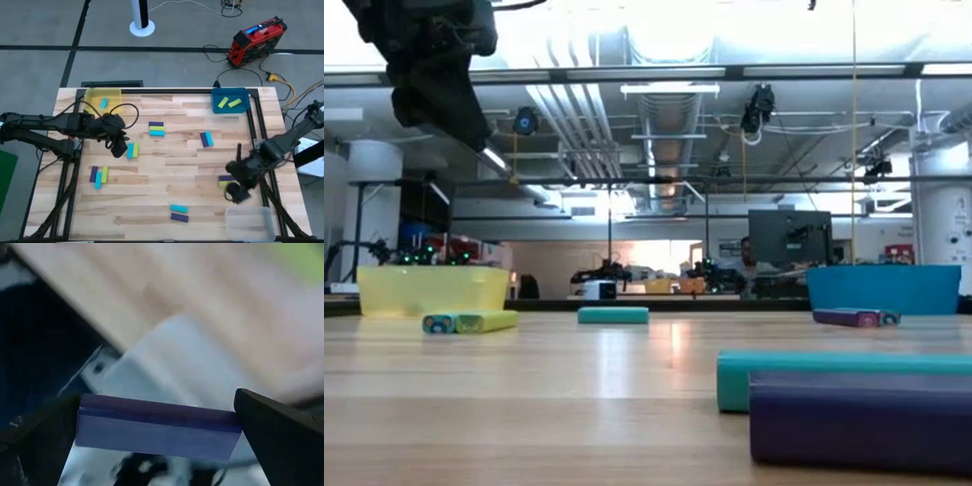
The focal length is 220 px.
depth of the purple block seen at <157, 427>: 9.7cm.
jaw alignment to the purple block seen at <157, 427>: Left 0.4cm; down 0.5cm.
